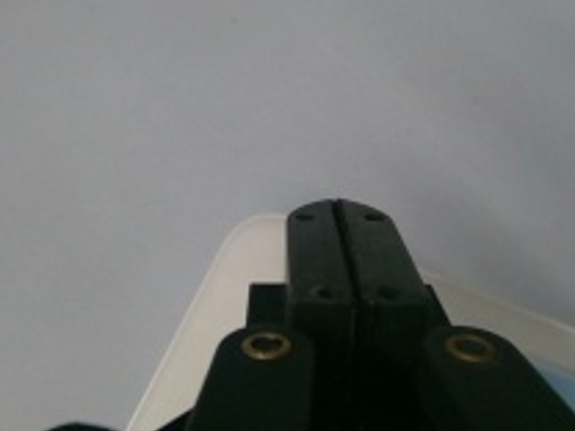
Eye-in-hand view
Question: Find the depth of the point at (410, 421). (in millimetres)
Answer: ~76 mm.

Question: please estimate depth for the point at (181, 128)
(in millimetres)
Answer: ~187 mm.

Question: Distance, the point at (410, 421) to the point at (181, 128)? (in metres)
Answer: ~0.133 m.

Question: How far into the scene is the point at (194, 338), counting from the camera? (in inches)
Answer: ~5.2 in.

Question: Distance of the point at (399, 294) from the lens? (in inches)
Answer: ~3.0 in.

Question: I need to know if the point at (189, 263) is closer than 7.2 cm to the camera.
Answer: No.

